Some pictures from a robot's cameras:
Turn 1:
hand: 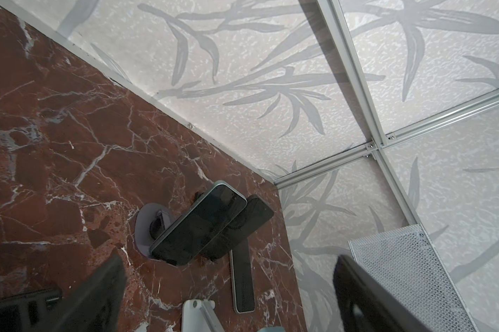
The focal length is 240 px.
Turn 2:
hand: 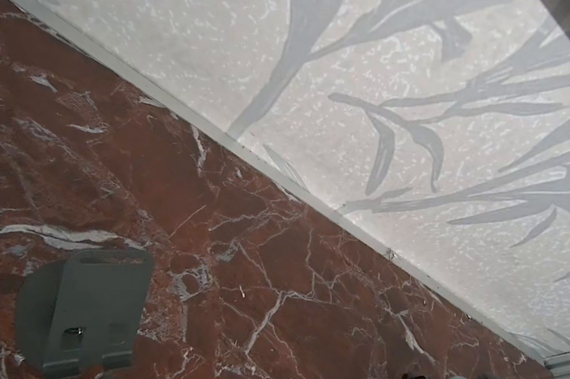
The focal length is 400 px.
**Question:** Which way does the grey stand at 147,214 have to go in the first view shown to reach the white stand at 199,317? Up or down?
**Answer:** down

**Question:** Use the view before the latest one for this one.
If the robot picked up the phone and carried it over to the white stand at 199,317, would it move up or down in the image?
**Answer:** down

